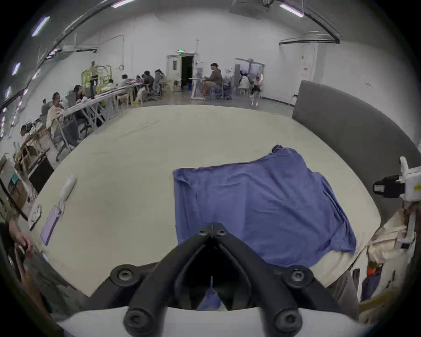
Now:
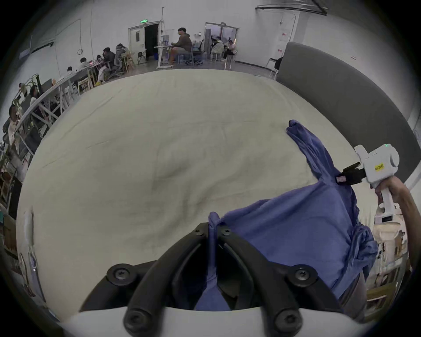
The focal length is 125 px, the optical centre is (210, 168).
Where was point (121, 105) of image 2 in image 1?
[166, 128]
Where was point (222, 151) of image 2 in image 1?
[231, 166]
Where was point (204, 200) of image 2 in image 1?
[214, 188]
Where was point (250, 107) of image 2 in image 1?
[258, 141]
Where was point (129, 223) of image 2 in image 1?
[168, 192]
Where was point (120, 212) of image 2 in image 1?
[163, 186]
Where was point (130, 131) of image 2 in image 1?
[174, 146]
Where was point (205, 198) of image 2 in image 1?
[215, 187]
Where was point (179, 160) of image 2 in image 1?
[204, 166]
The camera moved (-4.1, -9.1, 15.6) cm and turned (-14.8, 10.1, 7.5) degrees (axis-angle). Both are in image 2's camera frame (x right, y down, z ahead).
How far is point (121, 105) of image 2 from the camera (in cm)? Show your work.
In image 1: (166, 128)
Lens distortion: too large to triangulate
Depth by eye ≈ 38.1 cm
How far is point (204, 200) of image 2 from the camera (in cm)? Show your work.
In image 1: (214, 188)
Lens distortion: small
With the camera's turn undone = (214, 188) rotated by (14.8, -10.1, -7.5) degrees = (192, 156)
Shift in y = 156 − 200 = -44 px
Pixels from centre = 156 − 168 = -12 px
Depth = (focal length × move down − pixels from centre × move ahead) / shift = (125 × (-9.1) − (-12) × 15.6) / (-44) = (-1137.5 − (-187.2)) / (-44) = -950.3 / (-44) = 21.6 cm
